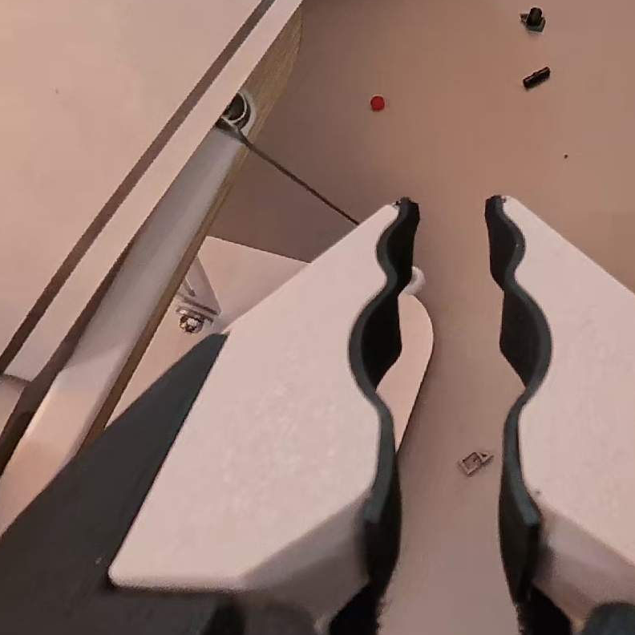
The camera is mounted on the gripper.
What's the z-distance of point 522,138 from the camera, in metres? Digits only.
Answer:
0.33
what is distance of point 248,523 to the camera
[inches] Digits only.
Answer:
3
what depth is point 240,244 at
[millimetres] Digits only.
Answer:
371
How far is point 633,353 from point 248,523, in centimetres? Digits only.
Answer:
5
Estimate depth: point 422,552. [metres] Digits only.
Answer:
0.29
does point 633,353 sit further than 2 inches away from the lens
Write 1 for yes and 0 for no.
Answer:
1
